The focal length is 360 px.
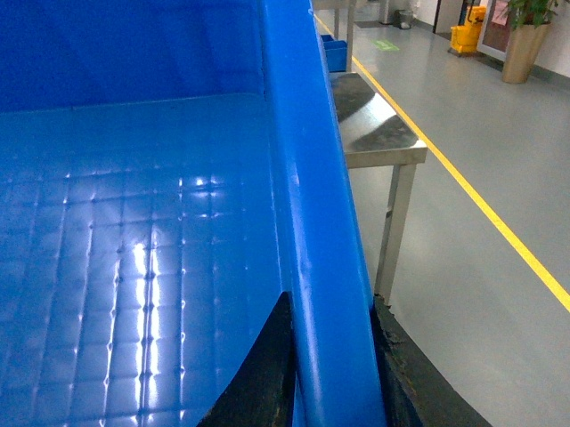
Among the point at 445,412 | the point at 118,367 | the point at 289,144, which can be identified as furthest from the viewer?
the point at 118,367

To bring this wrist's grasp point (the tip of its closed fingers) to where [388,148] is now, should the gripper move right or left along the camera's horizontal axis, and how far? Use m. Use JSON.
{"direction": "right", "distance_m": 0.209}

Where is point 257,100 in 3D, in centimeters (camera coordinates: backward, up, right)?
(-28.4, 9.6, -2.7)

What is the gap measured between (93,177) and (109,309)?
0.329ft

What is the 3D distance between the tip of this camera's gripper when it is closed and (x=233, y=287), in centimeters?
14.1

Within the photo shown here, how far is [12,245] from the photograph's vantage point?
247mm

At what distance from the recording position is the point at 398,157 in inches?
32.00

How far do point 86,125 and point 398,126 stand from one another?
2.380 ft

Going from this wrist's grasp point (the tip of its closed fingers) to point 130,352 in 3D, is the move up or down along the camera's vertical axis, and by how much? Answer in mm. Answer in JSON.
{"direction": "down", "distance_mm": 59}

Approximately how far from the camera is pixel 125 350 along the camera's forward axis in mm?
219

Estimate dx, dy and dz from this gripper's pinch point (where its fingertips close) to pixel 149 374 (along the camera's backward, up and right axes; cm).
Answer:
(-11.2, -7.0, -9.5)

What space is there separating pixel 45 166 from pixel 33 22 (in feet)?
0.318

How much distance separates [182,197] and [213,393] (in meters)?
0.132

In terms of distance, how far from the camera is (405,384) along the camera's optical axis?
0.065 m

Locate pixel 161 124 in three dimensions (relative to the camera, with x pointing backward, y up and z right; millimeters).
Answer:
(-279, 75, -102)

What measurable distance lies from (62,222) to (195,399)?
155 millimetres

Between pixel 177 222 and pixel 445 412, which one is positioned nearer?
pixel 445 412

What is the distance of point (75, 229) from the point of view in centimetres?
25.0

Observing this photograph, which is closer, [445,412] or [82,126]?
[445,412]

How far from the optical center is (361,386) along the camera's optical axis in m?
0.069

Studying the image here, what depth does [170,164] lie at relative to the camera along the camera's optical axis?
0.266 meters

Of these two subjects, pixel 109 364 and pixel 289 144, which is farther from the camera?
pixel 109 364

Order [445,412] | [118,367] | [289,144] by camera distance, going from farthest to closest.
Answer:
[118,367] → [289,144] → [445,412]

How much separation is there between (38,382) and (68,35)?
223mm

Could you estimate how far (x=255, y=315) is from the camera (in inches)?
8.87

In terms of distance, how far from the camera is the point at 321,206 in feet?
0.271

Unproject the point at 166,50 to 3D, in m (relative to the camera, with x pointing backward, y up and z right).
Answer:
(-0.243, 0.116, -0.086)
